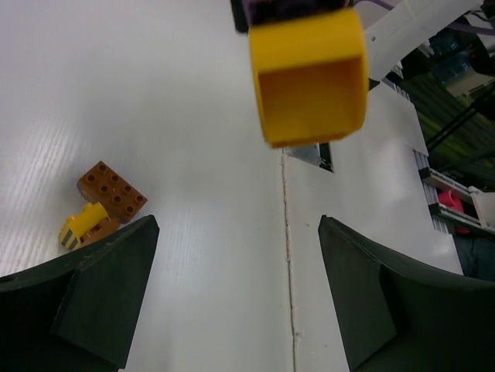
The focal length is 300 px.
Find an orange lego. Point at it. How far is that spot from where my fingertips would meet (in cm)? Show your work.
Where the fingertips would meet: at (236, 224), depth ~ 14.9 cm
Orange lego: at (102, 186), depth ~ 30.0 cm
Ahead = object depth - fingertip depth = 30.0 - 14.9 = 15.1 cm
Right of the fingertips ~ -14.0 cm
Down from the fingertips ~ -1.8 cm
Distance = sqrt(ahead**2 + right**2 + down**2) = sqrt(15.1**2 + (-14.0)**2 + (-1.8)**2) = 20.7 cm
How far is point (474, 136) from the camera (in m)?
3.679
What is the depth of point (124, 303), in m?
0.111
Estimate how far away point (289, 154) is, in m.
0.527
